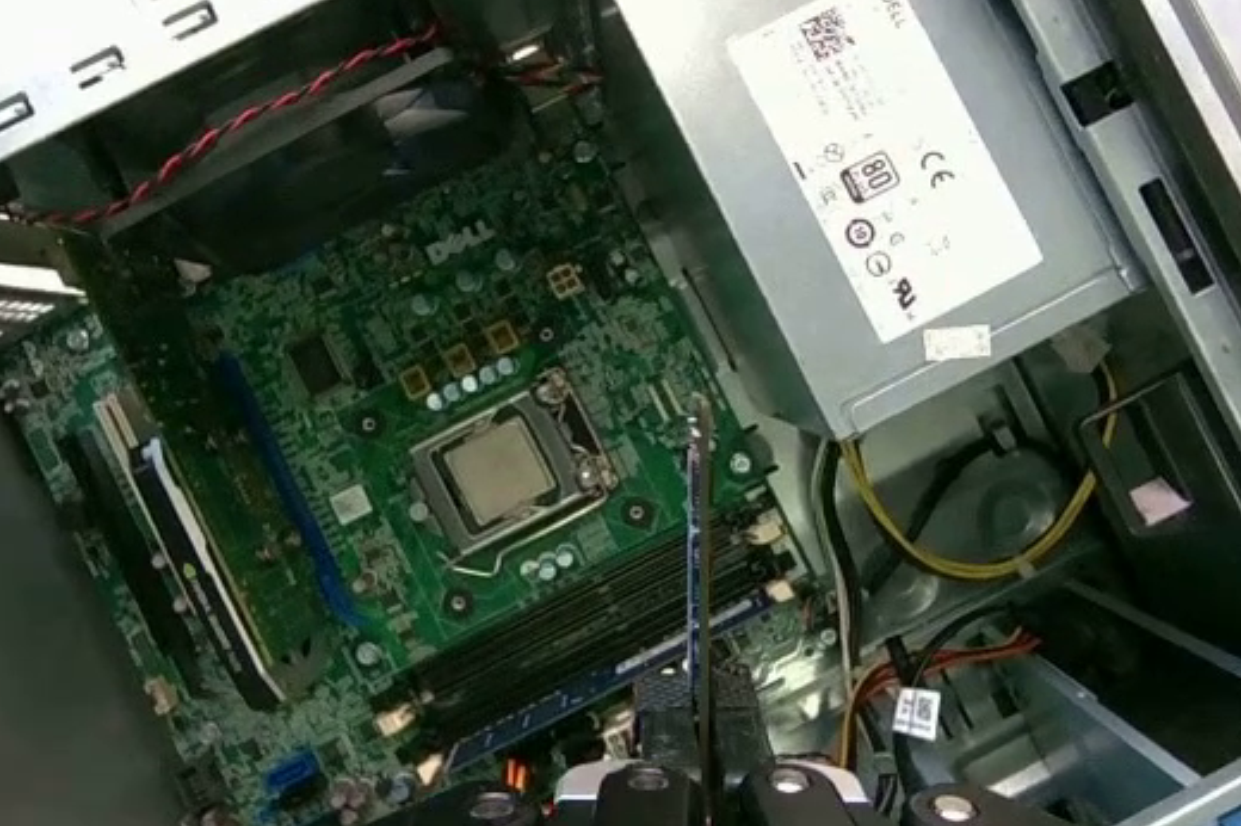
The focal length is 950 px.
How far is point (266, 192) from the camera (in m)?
0.247
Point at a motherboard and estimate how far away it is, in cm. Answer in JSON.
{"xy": [366, 483], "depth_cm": 35.5}
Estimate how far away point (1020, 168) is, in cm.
21.7
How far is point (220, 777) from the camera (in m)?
0.345
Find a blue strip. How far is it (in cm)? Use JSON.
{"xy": [328, 574], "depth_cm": 34.3}
